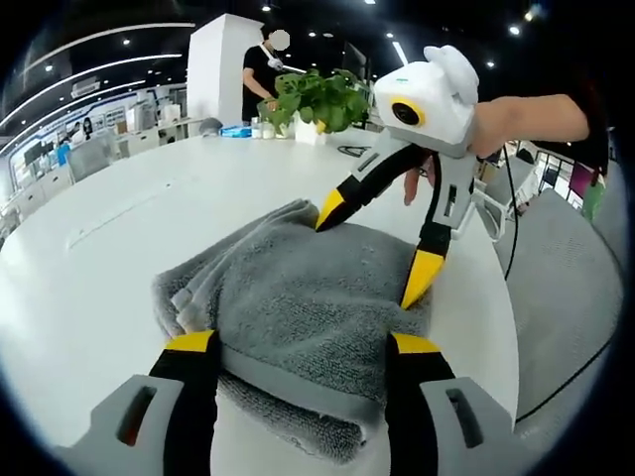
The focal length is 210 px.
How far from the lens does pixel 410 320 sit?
13.4 cm

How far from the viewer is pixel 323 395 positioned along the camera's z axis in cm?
8.2

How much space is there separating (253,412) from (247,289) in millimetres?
81

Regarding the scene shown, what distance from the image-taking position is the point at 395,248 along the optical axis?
0.197 meters

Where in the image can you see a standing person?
(266, 69)

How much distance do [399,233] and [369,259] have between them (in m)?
0.112

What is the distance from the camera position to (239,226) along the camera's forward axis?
0.241 metres

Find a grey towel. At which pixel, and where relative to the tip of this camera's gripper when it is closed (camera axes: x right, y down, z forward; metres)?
[298,293], offset (-0.006, -0.017, 0.012)

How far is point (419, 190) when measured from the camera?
43.4 cm

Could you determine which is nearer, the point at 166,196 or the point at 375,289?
the point at 375,289

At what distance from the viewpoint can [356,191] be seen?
0.683ft

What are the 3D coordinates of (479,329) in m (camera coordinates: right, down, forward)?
(0.167, 0.087, 0.144)

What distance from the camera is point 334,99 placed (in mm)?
567

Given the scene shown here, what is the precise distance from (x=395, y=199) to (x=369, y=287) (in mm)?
260

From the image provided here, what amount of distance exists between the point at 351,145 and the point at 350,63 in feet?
5.011

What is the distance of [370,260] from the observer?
0.590ft

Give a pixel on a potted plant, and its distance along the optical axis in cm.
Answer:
(317, 97), 57.3 cm

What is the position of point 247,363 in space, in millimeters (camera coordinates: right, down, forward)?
(-34, 66, 97)

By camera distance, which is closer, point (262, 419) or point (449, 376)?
point (449, 376)

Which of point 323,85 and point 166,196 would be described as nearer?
point 166,196

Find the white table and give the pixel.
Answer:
[90,268]
